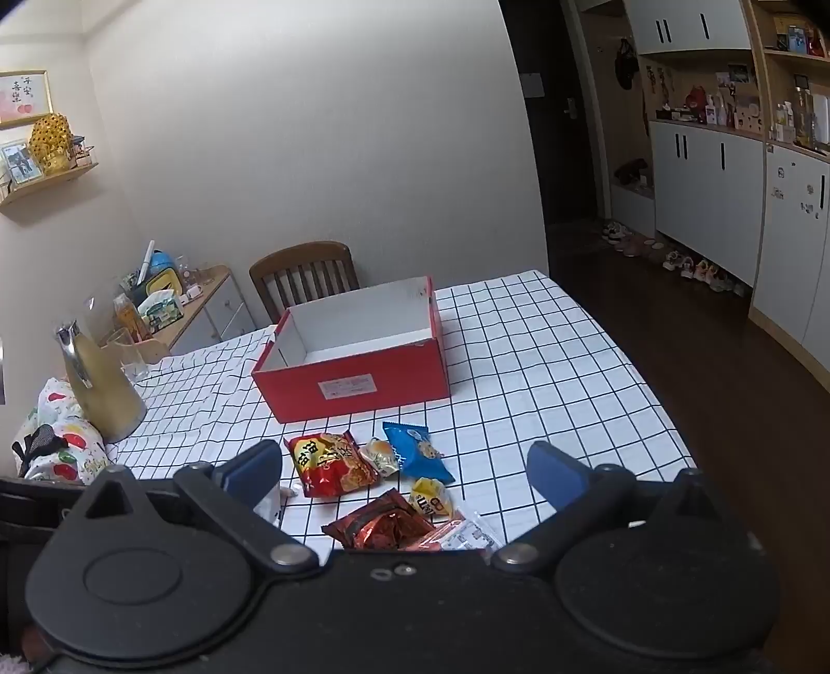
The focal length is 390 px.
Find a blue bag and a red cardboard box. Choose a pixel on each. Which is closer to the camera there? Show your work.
Blue bag: at (416, 454), depth ≈ 43.4 cm
Red cardboard box: at (350, 331), depth ≈ 74.7 cm
Comparison: 43.4 < 74.7
Answer: blue bag
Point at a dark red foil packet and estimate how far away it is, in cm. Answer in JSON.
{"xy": [387, 522], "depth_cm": 36.0}
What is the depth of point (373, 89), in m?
1.135
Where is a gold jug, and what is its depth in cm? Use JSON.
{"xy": [113, 406], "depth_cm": 66.2}
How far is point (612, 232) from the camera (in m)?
2.619
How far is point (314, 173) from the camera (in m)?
1.292
